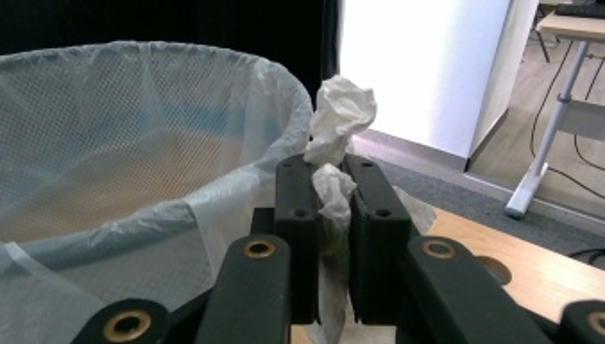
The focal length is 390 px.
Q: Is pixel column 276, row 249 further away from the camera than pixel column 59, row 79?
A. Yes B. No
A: B
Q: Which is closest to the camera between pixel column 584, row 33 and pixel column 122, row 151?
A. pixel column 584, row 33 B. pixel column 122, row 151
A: B
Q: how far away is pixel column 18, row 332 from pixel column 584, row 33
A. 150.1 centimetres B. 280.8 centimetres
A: A
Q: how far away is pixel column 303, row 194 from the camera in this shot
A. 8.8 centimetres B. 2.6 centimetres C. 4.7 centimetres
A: A
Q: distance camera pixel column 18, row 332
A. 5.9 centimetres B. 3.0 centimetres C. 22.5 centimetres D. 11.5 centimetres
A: D
